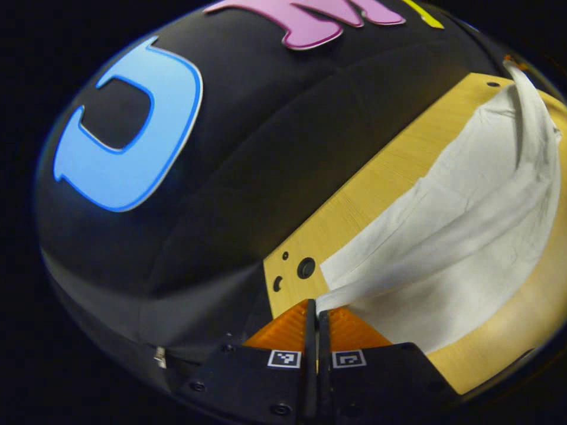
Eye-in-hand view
### Give the depth of the surface at (294, 152) relative to the camera. In metres, please.
0.319

### How far from the camera would you say the surface at (312, 280) is in metres?
0.357

### Camera-to-surface at (387, 197) range in metres?
0.322

### How much distance separates the camera from the surface at (448, 194) in metres?
0.212

